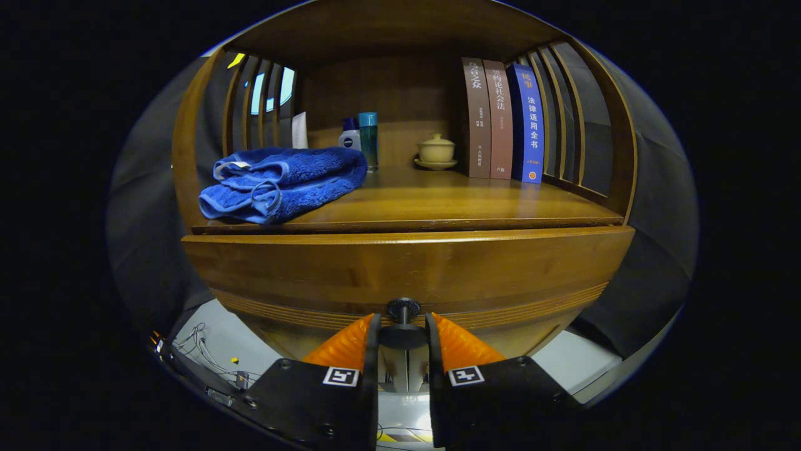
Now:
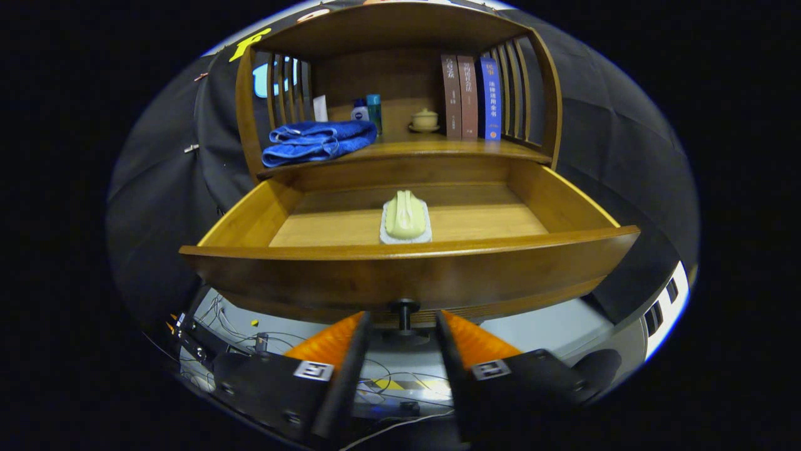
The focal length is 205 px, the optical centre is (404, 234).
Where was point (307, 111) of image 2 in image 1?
[283, 133]
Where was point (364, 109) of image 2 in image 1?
[355, 133]
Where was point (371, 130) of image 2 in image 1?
[358, 165]
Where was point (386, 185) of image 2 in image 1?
hidden
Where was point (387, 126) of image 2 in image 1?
[384, 157]
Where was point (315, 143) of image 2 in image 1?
[254, 187]
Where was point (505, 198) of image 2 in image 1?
hidden
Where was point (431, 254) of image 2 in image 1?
moved
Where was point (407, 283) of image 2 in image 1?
moved
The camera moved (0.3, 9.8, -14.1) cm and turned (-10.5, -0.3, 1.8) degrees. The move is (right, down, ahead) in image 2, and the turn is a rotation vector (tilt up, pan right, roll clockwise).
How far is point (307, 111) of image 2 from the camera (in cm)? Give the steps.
In image 1: (283, 133)
Lens distortion: too large to triangulate
Estimated depth ≈ 42.8 cm
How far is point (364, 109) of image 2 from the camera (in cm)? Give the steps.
In image 1: (355, 133)
Lens distortion: too large to triangulate
Estimated depth ≈ 45.9 cm
